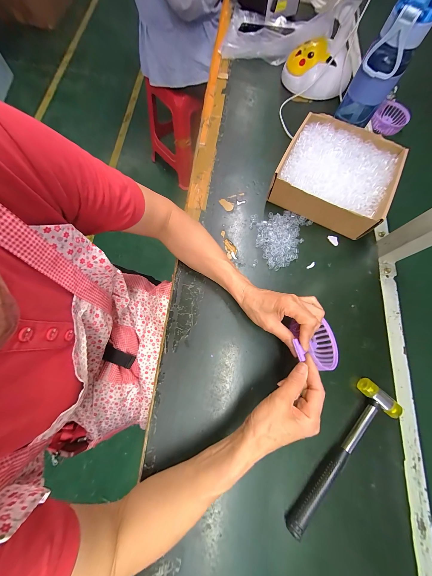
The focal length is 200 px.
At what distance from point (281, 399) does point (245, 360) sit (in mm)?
110

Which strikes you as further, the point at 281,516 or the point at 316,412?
the point at 281,516

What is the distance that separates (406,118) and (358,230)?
0.423 m

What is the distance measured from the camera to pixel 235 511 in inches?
11.63

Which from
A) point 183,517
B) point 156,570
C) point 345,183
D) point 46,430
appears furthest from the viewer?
point 345,183

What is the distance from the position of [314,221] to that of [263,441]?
1.306ft

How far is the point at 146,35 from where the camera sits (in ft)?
2.409

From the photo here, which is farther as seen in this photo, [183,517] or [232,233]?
[232,233]

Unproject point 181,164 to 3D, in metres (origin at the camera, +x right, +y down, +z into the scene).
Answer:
(-0.189, -0.681, 1.127)

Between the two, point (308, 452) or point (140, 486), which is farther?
point (308, 452)

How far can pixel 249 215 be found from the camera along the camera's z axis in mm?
430

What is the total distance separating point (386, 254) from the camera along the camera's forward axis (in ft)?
1.300

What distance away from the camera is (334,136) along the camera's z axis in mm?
415

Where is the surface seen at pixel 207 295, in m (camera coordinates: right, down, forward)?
(-0.015, 0.014, 0.382)

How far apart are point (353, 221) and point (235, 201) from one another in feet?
0.753

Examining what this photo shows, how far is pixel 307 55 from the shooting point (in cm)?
48.9

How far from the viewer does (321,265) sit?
0.406 metres

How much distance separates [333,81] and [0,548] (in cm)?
89.4

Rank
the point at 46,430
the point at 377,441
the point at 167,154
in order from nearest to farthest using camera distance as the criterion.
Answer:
the point at 46,430
the point at 377,441
the point at 167,154

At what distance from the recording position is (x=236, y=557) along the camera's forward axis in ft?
0.922

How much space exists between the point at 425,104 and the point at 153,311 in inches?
50.37

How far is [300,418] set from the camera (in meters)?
0.242

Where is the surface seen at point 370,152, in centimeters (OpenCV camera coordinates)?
(30.9, -27.2, 41.0)
